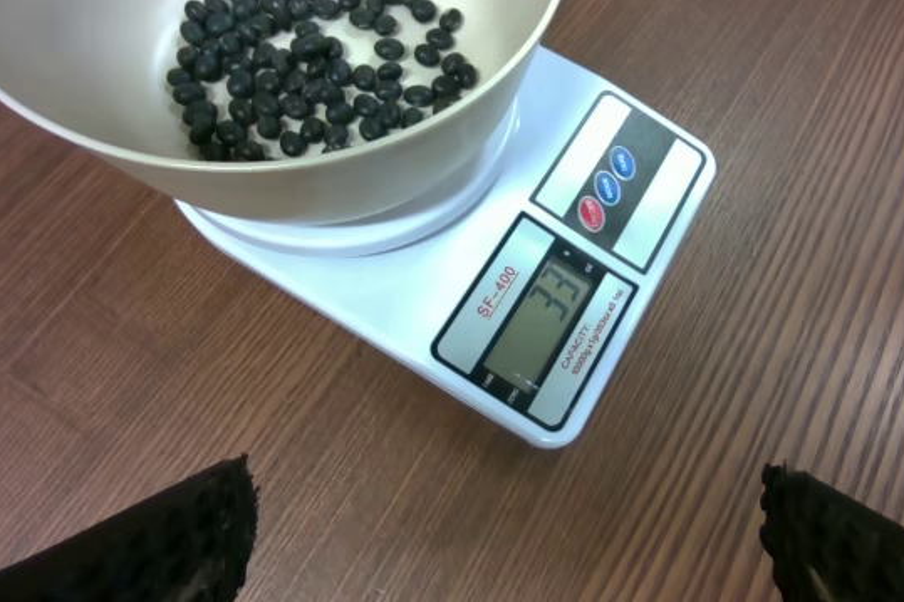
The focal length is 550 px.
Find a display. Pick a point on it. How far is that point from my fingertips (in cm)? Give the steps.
Where the fingertips would meet: pixel (516, 494), depth ≈ 9.5 cm
Display: pixel (517, 358), depth ≈ 20.1 cm
Ahead = object depth - fingertip depth = 20.1 - 9.5 = 10.6 cm
Right of the fingertips ≈ -0.1 cm
Down from the fingertips ≈ -1.3 cm
Total distance = √(ahead² + right² + down²) = √(10.6² + (-0.1)² + (-1.3)²) = 10.7 cm
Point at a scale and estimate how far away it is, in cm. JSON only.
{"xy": [495, 280], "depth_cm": 20.7}
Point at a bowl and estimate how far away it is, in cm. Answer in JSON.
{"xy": [77, 51], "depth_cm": 16.8}
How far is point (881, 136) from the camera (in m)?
0.28
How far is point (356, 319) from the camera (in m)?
0.20
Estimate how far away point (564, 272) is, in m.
0.21
